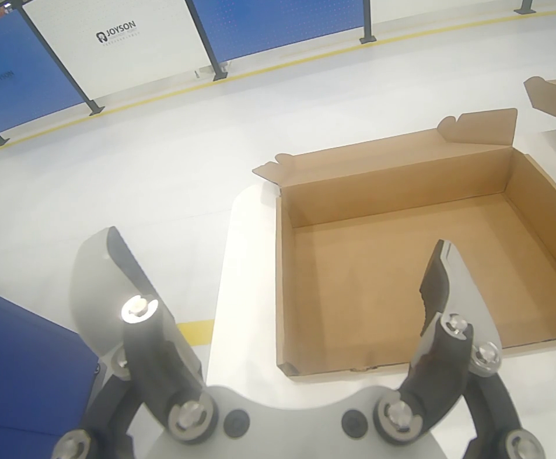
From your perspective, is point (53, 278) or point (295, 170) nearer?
point (295, 170)

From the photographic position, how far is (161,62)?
2814 mm

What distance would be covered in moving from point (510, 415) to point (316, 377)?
0.735 ft

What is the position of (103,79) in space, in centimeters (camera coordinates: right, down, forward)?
(-180.0, -155.0, 291.9)

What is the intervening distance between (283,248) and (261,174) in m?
0.129

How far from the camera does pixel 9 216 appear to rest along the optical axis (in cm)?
223.7

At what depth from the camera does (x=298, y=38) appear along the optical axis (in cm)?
264.3

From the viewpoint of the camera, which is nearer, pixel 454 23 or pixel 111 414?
pixel 111 414

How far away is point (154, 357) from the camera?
2.79 inches

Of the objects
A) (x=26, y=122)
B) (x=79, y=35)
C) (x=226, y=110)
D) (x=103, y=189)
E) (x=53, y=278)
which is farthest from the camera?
(x=26, y=122)

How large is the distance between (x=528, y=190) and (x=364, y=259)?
218mm

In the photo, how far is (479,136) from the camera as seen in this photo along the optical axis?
0.404 metres

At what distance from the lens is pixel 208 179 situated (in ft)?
6.067

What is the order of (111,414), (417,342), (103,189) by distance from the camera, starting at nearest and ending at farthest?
(111,414)
(417,342)
(103,189)

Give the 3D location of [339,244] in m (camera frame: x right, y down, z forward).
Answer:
(0.084, 0.020, 0.380)

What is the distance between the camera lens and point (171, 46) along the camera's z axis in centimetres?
269.6

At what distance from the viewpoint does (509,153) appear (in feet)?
1.068

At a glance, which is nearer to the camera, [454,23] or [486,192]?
[486,192]

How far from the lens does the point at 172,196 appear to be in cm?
182.8

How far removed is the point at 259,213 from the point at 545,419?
410 millimetres

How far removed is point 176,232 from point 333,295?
1.437 meters

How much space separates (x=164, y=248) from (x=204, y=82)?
2106 mm

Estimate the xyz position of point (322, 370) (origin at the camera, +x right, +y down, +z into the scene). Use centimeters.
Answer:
(4.6, 14.6, 28.3)
